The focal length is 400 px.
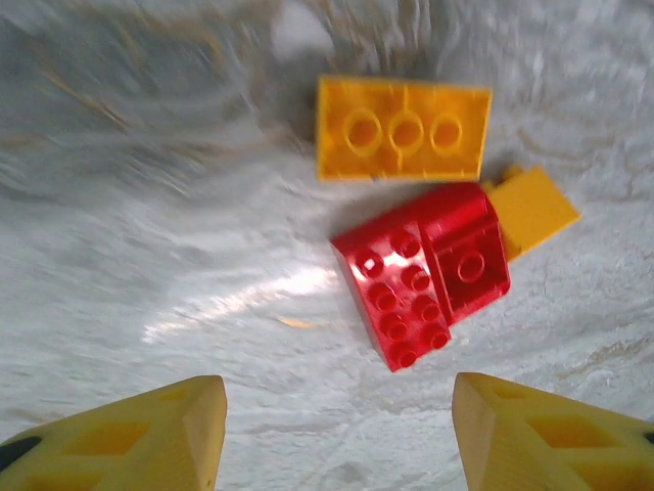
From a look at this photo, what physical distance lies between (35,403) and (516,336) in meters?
0.227

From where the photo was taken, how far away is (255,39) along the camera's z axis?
5.19 inches

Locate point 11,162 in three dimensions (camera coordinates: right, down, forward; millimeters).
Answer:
(-98, -26, 121)

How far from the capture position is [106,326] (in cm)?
14.7

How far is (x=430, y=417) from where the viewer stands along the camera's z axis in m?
0.222

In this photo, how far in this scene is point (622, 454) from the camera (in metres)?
0.058

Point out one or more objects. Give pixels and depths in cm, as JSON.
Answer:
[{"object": "upside-down orange brick", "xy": [404, 131], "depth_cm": 13.9}]

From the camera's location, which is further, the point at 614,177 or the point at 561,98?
the point at 614,177

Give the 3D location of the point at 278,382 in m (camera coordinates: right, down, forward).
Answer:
(-0.024, 0.061, 0.181)

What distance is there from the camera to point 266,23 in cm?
13.1

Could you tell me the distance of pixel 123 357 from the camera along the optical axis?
15.3 centimetres

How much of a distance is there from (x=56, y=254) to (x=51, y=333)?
0.101 feet

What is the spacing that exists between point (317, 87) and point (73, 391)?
146 mm

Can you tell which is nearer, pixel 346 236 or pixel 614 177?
pixel 346 236

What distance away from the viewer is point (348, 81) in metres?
0.125

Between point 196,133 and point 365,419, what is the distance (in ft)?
0.523

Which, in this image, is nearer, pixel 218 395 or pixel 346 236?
pixel 218 395

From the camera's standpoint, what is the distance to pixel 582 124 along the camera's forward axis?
0.618 feet
